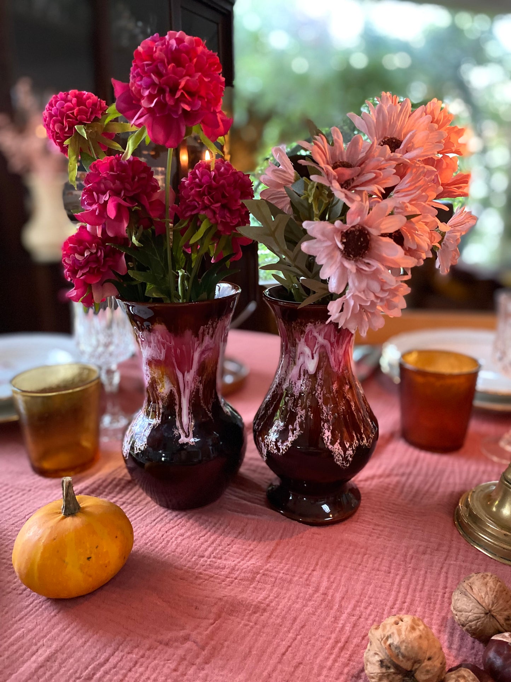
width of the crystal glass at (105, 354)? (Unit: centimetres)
5.8 centimetres.
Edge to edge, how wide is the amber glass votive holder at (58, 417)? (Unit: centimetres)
7.1 centimetres.
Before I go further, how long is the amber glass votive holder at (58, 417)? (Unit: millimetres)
100 millimetres.
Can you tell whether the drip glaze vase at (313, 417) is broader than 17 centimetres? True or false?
False.
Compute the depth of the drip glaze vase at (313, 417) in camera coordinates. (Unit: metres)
0.584 metres.
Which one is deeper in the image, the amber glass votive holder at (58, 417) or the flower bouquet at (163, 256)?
The amber glass votive holder.
